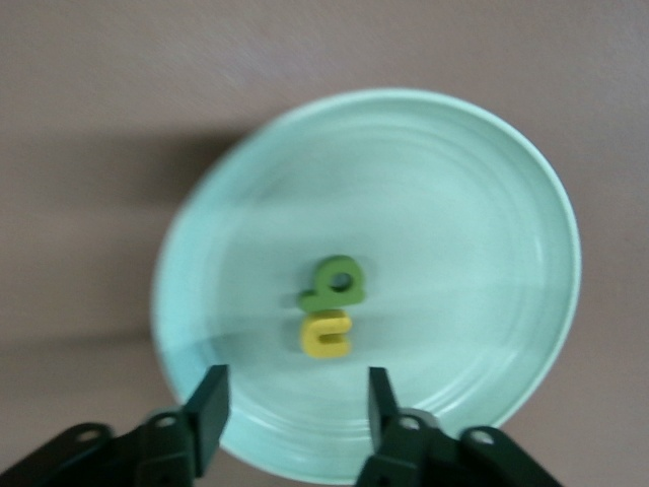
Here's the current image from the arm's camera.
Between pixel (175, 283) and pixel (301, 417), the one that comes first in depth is pixel (175, 283).
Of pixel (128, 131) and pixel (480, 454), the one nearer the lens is pixel (480, 454).
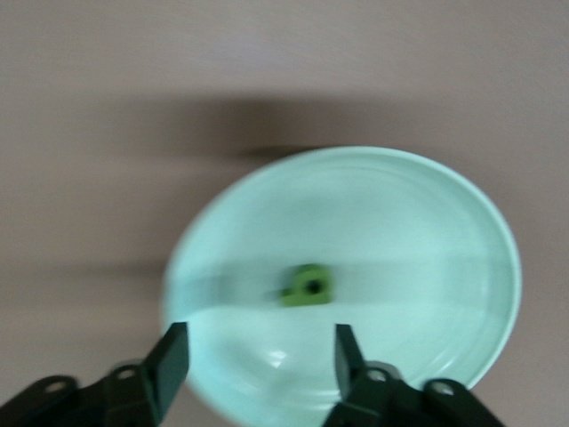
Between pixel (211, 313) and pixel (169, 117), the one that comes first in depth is pixel (169, 117).
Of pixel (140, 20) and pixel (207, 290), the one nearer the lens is pixel (140, 20).
